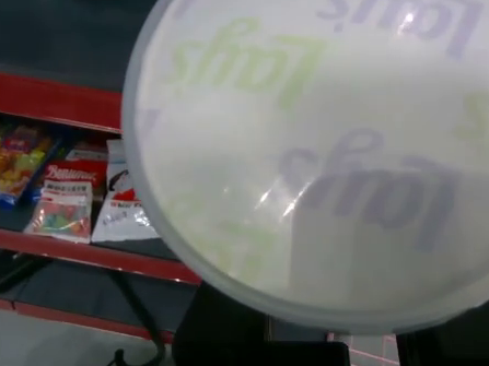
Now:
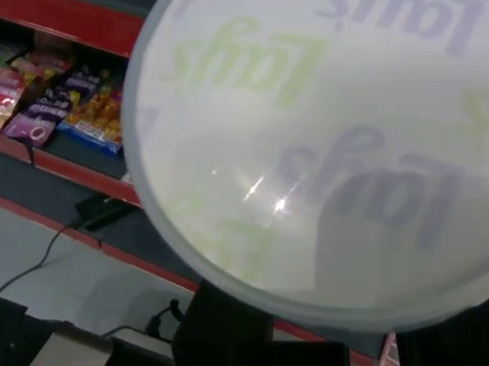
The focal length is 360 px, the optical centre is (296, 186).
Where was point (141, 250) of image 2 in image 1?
[63, 302]
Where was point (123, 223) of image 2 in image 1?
[37, 278]
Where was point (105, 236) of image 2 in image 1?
[18, 296]
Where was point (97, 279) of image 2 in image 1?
[15, 344]
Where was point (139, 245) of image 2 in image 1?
[60, 297]
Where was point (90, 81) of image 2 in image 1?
out of view
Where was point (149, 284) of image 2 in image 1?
[77, 337]
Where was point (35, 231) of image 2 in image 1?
out of view
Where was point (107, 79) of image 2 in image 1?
out of view
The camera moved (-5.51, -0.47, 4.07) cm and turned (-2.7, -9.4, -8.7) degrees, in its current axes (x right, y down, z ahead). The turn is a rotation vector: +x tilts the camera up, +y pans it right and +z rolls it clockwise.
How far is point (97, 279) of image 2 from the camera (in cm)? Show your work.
Same point in image 1: (15, 344)
Lens distortion: small
Corrected for the turn = (15, 344) rotated by (2.7, 9.4, 8.7) degrees = (87, 274)
Disparity in x = 87 - 97 = -10 px
Pixels from centre = 87 - 296 = -209 px
Depth = (focal length * move right - pixels from centre * move ahead) / disparity = (360 * (-5.51) - (-209) * 4.07) / (-10) = (-1983.6 - (-850.63)) / (-10) = -1132.97 / (-10) = 113.3 cm
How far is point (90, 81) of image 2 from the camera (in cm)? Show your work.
Same point in image 1: out of view, so can't triangulate
Depth ≈ 85.5 cm
